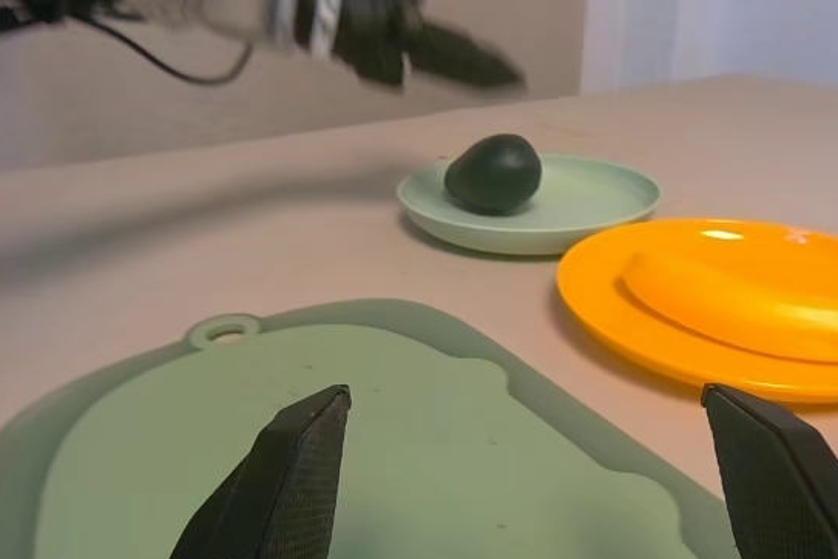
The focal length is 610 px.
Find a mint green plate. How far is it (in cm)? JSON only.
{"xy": [585, 196], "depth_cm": 45.3}
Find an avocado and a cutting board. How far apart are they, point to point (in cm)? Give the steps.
Avocado: at (493, 178), depth ≈ 38.8 cm
Cutting board: at (510, 531), depth ≈ 19.3 cm
Difference in the image plane ≈ 17.4 cm
Depth difference = 38.8 − 19.3 = 19.5 cm
Total distance = √(difference in the image plane² + depth difference²) = √(17.4² + 19.5²) = 26.1 cm
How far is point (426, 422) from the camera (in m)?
0.236
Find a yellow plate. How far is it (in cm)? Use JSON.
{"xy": [798, 258], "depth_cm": 34.8}
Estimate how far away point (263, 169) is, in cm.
52.0
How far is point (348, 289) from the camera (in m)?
0.334
